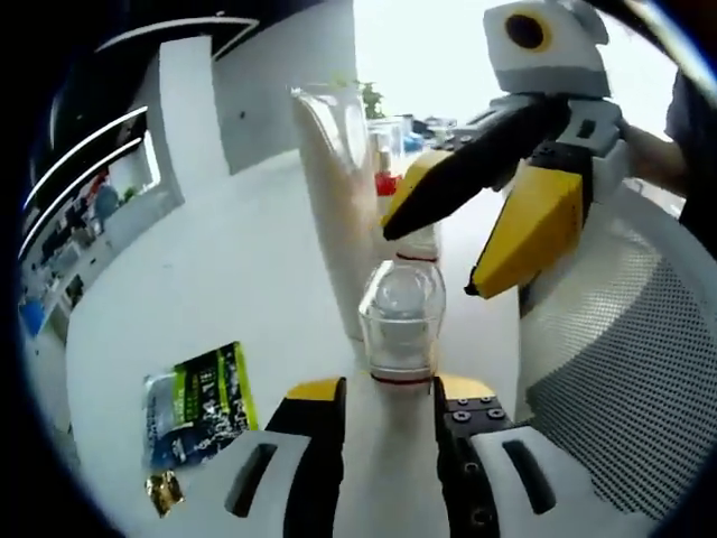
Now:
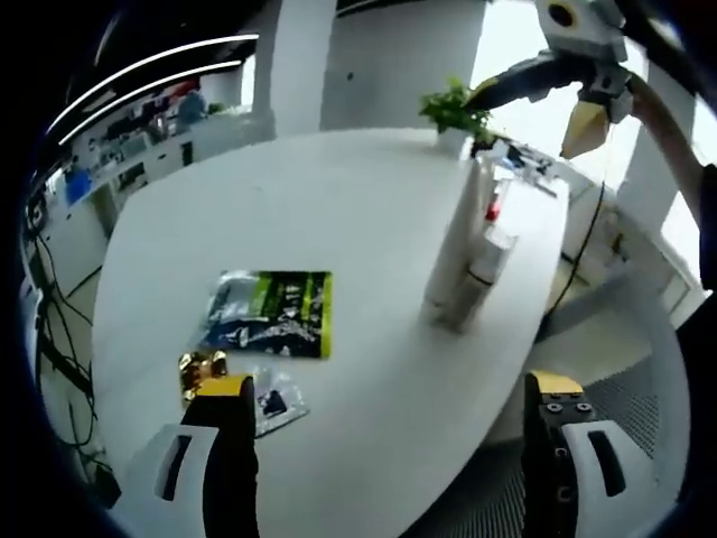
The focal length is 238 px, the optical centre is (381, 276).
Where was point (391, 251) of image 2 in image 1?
[301, 285]
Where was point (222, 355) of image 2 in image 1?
[172, 474]
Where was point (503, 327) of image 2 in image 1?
[470, 324]
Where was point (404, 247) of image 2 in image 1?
[316, 273]
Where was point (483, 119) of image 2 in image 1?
[376, 104]
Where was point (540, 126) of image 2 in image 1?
[435, 91]
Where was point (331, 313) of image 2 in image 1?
[250, 394]
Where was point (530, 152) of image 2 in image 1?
[437, 121]
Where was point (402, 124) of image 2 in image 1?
hidden
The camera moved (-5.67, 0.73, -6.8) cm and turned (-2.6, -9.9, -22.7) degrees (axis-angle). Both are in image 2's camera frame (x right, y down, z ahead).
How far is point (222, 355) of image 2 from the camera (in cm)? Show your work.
Same point in image 1: (172, 474)
Lens distortion: too large to triangulate
Depth ≈ 19.1 cm
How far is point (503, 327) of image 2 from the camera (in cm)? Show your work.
Same point in image 1: (470, 324)
Lens distortion: too large to triangulate
Depth ≈ 26.3 cm
